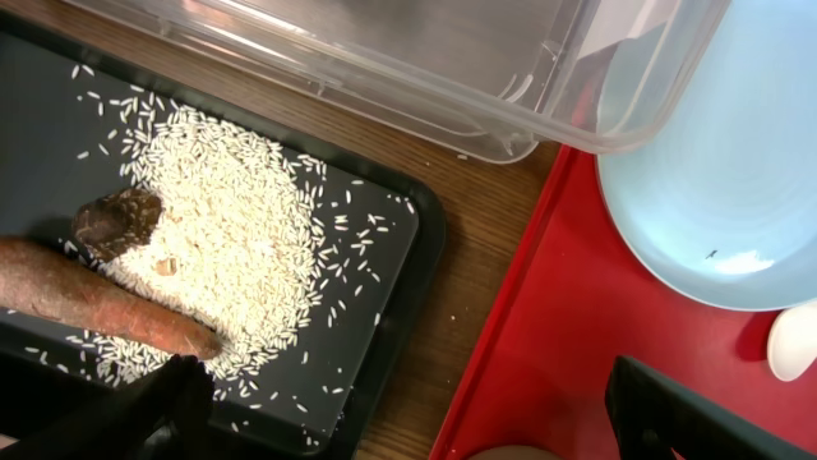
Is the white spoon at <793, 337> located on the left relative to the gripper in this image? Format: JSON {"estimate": false}
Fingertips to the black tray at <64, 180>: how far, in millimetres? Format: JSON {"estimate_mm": 222}
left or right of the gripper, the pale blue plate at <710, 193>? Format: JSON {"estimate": "right"}
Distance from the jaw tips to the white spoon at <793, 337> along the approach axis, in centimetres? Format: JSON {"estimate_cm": 11.1}
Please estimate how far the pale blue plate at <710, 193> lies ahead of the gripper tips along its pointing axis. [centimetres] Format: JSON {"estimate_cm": 14.2}
